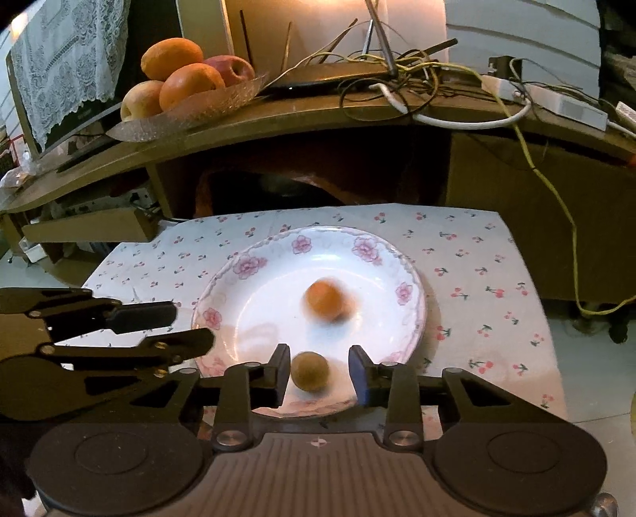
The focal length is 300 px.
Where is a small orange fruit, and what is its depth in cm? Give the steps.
Location: (326, 299)
Edge pixels: (313, 283), (337, 317)
Apparent size = sqrt((337 - 313)**2 + (317 - 283)**2) = 42 px
Physical size ~ 3.3 cm
Distance = focal length * physical size / apparent size = 300 * 3.3 / 42 = 23.6 cm
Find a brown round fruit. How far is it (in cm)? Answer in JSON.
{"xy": [310, 372], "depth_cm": 18.4}
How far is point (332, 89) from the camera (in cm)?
34.7
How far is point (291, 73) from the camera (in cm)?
40.1
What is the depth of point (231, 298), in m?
0.26
